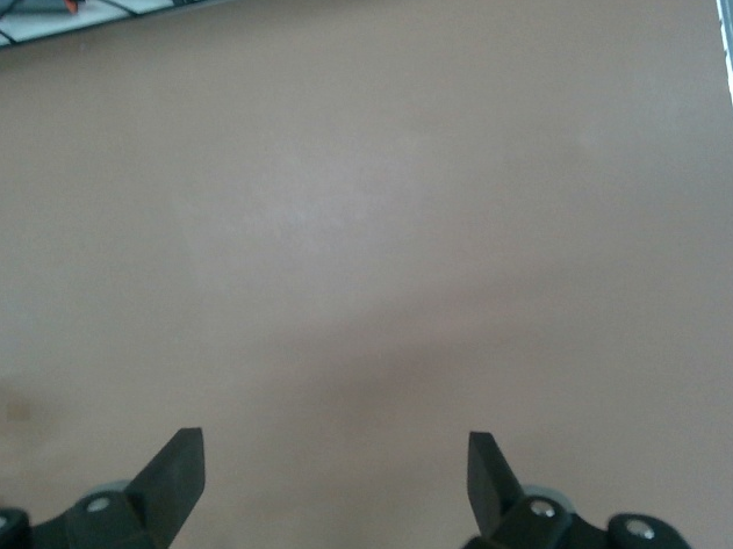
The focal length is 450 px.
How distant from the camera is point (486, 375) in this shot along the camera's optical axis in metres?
0.613

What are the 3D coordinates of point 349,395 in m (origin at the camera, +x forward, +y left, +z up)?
(0.611, 0.024, -0.165)

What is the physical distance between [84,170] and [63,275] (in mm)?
143

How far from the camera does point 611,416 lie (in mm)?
620

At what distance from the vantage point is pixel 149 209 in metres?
0.592

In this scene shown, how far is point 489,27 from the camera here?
0.586m

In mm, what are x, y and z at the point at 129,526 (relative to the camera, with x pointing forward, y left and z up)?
(99, 52, -56)

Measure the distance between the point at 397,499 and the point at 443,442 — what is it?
0.102 metres

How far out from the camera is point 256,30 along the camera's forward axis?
58.1 cm

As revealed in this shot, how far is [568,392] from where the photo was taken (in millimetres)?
617

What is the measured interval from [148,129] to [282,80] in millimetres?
187

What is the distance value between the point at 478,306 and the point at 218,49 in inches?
18.91

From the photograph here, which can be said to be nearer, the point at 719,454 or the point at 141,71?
the point at 141,71

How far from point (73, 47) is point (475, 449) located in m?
0.694

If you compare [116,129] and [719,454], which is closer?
[116,129]

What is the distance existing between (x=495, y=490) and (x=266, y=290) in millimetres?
513

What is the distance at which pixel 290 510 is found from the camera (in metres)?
0.619

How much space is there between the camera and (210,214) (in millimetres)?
594

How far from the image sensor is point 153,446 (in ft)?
2.002

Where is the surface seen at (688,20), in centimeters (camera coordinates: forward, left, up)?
(59.0, -42.7, 33.8)
